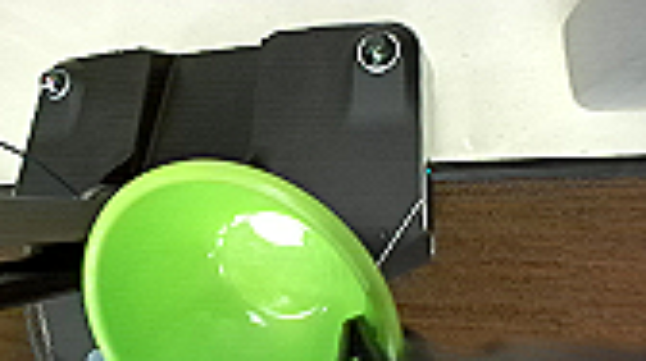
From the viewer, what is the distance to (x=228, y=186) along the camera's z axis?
0.144 metres

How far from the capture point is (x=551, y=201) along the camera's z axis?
2.137 ft

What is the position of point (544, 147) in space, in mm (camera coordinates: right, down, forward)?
(420, -62, 657)

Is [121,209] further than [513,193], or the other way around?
[513,193]

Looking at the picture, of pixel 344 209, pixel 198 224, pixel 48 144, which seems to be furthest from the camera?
pixel 48 144

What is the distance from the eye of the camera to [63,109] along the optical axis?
0.590 m

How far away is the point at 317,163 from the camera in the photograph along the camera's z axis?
453 millimetres

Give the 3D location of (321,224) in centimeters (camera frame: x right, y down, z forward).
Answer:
(0.0, 1.6, 12.3)

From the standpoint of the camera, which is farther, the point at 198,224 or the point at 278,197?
the point at 198,224

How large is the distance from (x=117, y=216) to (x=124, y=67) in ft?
1.766

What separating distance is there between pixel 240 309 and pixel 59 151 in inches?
22.63

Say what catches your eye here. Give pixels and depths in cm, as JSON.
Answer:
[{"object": "yellow-green bowl", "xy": [232, 270], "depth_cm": 16.8}]

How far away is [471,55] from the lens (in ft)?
2.306

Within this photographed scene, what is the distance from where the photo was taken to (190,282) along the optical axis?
163mm

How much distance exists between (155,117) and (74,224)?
1.038ft

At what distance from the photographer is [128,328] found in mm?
147

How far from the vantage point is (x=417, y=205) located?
0.407m
